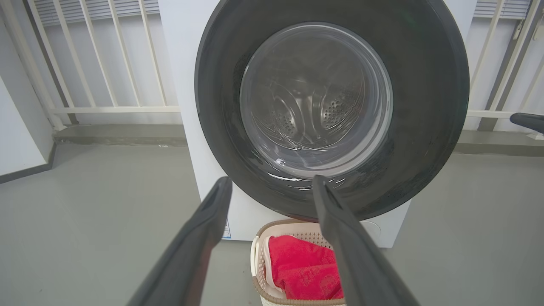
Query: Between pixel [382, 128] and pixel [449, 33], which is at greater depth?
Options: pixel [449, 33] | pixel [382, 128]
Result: pixel [382, 128]
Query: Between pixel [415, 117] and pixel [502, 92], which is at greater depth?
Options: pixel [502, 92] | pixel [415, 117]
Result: pixel [502, 92]
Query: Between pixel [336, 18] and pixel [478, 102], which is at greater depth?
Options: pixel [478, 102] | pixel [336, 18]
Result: pixel [478, 102]
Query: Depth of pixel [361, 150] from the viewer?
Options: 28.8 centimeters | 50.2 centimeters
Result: 50.2 centimeters
